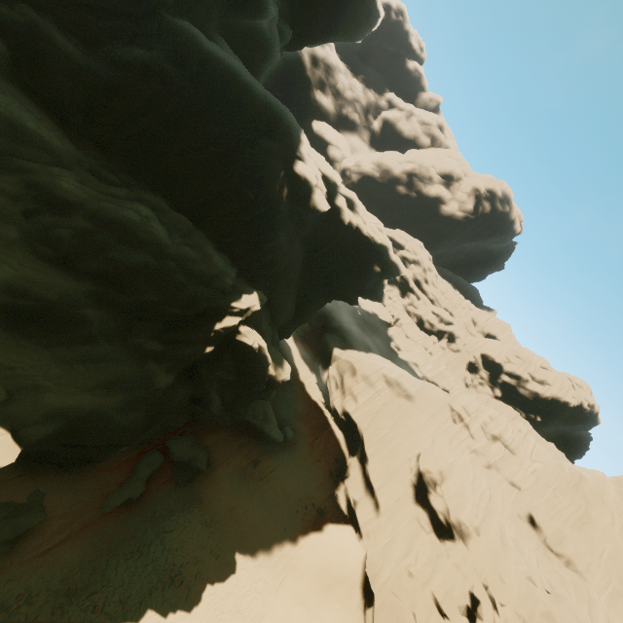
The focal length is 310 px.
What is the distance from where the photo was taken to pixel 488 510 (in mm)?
25906

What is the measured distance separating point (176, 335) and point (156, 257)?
405 cm

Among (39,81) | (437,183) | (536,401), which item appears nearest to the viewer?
(39,81)

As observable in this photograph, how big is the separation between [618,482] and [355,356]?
2858 centimetres

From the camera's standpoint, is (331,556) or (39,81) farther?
(331,556)

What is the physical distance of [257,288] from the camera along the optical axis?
22516 millimetres

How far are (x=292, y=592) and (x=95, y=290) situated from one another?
74.7 ft

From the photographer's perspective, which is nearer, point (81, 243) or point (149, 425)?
point (81, 243)

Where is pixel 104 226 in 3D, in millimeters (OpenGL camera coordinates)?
(-9312, 3835, -14023)

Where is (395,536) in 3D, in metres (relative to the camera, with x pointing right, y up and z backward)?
(6.72, -17.97, -24.84)

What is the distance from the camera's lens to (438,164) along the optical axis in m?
73.9

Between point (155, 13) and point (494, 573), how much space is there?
39.9m

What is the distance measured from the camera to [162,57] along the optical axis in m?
16.6

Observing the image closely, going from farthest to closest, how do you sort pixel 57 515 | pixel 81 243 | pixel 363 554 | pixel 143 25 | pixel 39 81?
pixel 363 554, pixel 143 25, pixel 39 81, pixel 57 515, pixel 81 243

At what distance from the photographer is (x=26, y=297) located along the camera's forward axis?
10.8m

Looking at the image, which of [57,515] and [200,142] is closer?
[57,515]

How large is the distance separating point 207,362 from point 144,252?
6.73m

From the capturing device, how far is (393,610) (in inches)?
792

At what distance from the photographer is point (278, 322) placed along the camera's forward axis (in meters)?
24.8

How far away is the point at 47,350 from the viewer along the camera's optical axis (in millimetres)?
11180

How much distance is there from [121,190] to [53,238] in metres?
5.32

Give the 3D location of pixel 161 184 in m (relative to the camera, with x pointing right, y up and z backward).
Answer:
(-9.14, 7.72, -18.94)

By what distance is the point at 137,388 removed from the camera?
43.8ft
